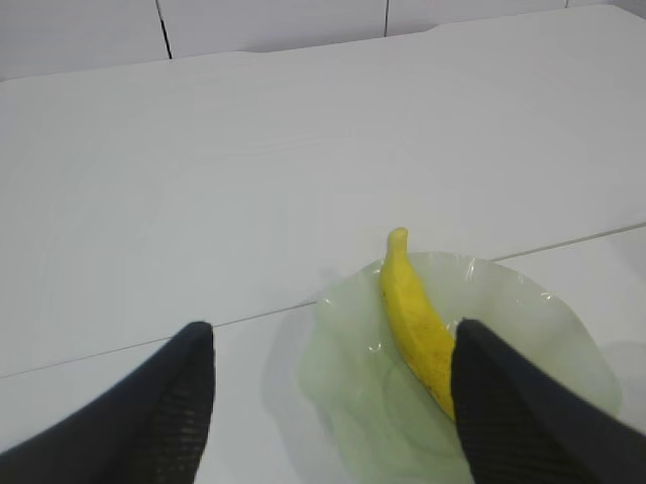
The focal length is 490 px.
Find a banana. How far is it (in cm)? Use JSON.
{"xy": [419, 327], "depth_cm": 39.6}
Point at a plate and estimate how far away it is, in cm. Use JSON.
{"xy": [545, 334], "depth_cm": 39.2}
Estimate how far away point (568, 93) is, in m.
0.768
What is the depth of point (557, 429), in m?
0.074
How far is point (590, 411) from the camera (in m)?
0.080
